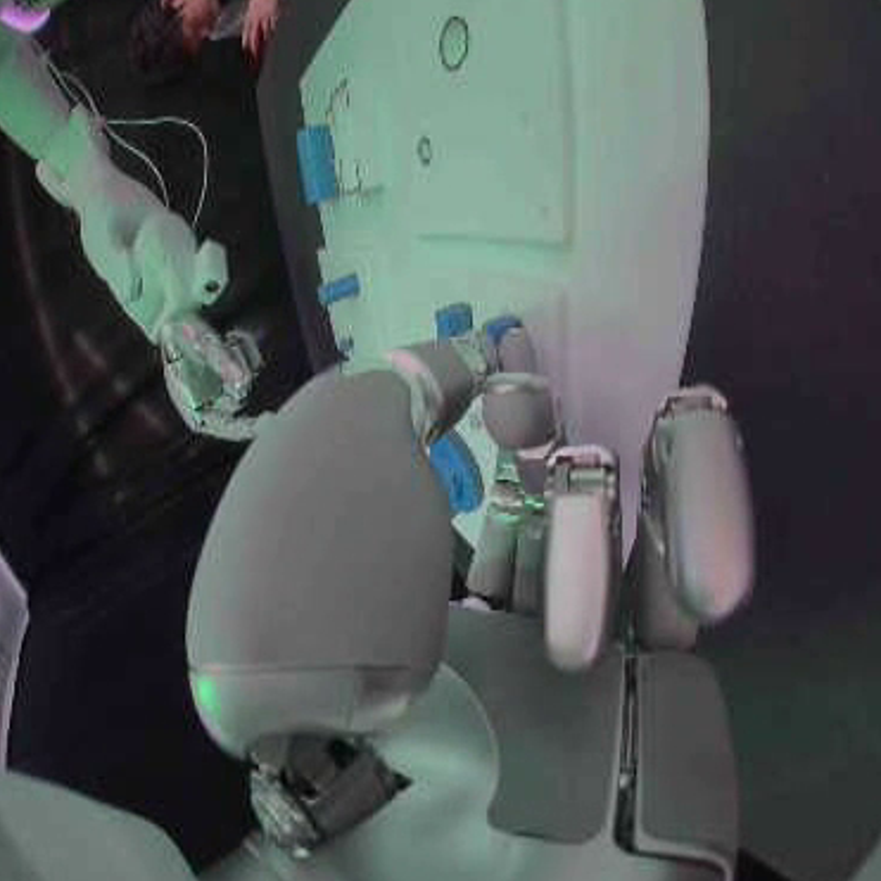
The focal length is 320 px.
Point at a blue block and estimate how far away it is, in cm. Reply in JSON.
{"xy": [317, 146], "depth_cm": 23.7}
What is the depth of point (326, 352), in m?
0.49
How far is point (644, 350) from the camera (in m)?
0.11
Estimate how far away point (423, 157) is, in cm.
15.7
